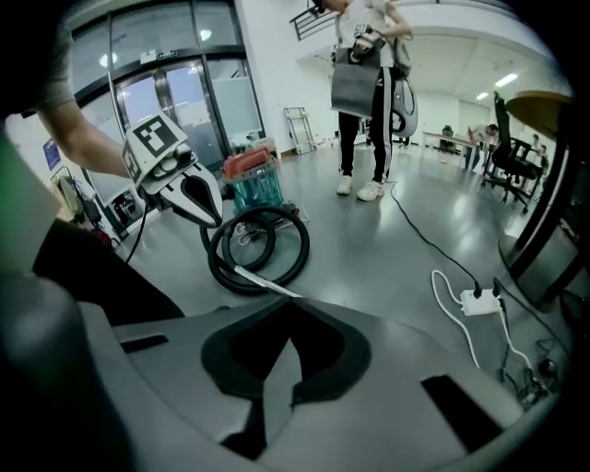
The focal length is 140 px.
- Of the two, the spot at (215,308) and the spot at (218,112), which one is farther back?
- the spot at (218,112)
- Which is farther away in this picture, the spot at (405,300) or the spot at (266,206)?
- the spot at (266,206)
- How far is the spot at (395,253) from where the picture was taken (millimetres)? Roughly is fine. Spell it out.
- five hundred thirty-one millimetres
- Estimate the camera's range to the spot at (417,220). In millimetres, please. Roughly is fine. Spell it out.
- six hundred forty-seven millimetres
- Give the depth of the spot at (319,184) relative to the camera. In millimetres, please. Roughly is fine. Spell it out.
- one thousand three hundred twelve millimetres
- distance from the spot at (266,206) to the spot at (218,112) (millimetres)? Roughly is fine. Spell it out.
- two thousand seven hundred seventy-two millimetres
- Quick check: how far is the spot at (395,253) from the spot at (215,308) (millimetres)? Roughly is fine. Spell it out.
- eight hundred twenty-four millimetres
